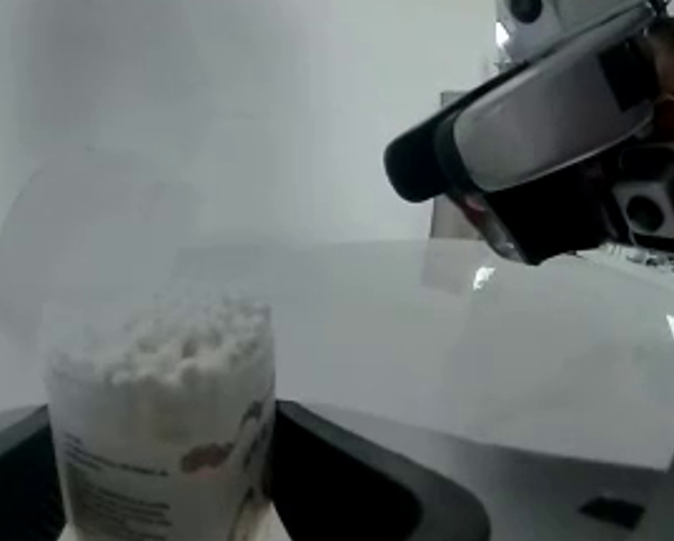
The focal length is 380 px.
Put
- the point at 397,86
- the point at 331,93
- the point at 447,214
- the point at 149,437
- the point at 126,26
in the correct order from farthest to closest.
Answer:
the point at 447,214 → the point at 397,86 → the point at 331,93 → the point at 126,26 → the point at 149,437

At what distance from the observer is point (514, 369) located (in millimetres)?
283

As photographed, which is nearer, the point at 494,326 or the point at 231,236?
the point at 494,326

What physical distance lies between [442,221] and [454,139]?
114.5 centimetres

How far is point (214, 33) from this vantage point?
0.39 meters

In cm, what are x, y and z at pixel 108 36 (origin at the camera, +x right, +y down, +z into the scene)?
(-20.4, -23.2, 27.7)

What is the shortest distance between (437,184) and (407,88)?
33.27 inches

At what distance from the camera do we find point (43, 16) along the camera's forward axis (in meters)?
0.22

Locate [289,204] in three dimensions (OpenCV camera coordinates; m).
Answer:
(-0.070, -0.102, 0.584)

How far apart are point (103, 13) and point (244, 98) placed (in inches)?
8.44

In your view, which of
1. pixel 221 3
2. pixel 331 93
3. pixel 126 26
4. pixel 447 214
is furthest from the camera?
pixel 447 214

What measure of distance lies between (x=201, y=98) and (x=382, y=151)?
1.647 feet

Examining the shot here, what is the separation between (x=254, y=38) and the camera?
1.460ft

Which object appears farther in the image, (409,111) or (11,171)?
(409,111)

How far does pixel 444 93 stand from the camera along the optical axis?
1122 millimetres

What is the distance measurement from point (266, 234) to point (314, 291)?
0.693ft

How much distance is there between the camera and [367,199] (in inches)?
31.83

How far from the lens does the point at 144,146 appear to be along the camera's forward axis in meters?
0.34

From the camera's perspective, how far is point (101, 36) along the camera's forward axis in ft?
0.89

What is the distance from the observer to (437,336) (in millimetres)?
317

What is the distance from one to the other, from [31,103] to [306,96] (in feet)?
1.37

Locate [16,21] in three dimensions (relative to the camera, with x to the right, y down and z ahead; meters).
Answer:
(-0.253, -0.217, 0.197)

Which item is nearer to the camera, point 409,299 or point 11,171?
point 11,171
